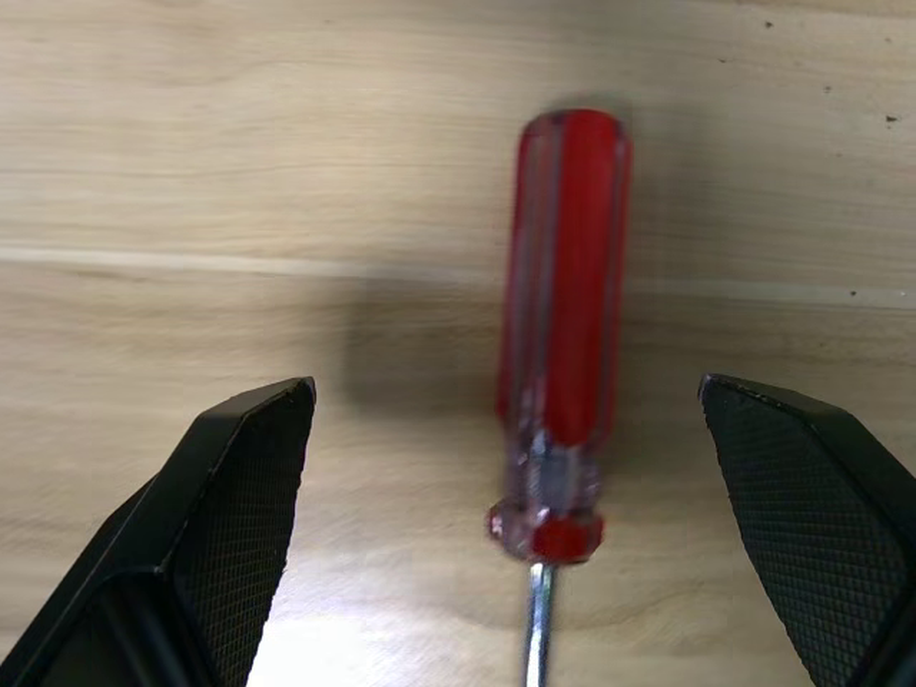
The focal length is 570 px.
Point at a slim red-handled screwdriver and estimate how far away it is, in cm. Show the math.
Position in the image: (561, 329)
Endpoints: (497, 393), (614, 402)
Apparent span = √((614 - 497)² + (402 - 393)²) = 117 px
Actual span ≈ 2.2 cm
Depth = focal length × actual span / apparent span = 570 × 2.2 / 117 = 10.7 cm
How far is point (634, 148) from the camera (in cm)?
12.1
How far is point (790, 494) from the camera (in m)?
0.075
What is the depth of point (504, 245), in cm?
11.7
